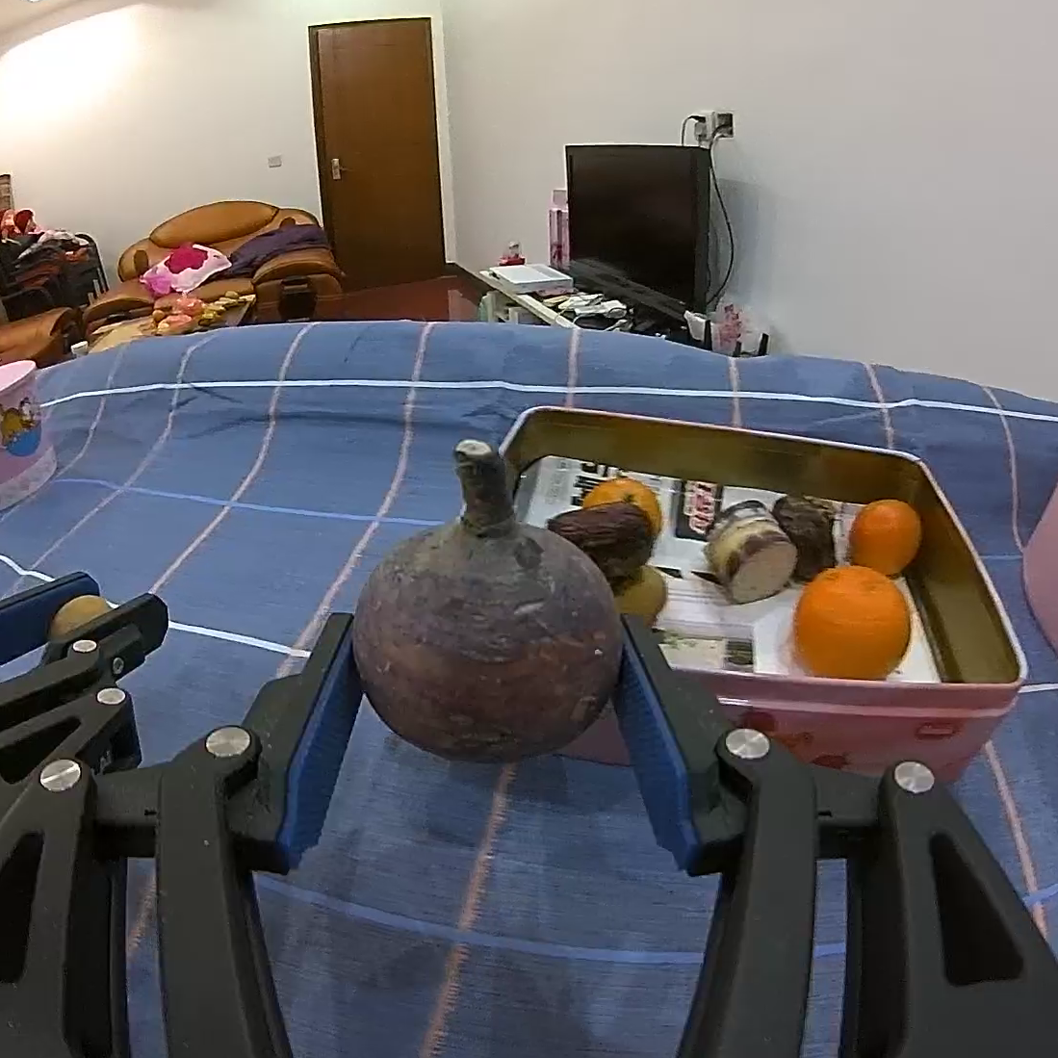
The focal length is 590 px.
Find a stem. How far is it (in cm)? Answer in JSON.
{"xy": [483, 470], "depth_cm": 9.5}
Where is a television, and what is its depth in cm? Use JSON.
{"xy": [638, 205], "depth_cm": 159.0}
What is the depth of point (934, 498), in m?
0.21
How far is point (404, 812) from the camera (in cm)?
15.7
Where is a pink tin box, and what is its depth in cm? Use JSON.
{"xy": [938, 709], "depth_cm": 12.4}
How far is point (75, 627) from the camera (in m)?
0.15
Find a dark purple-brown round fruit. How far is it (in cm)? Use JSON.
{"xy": [483, 627], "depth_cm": 9.1}
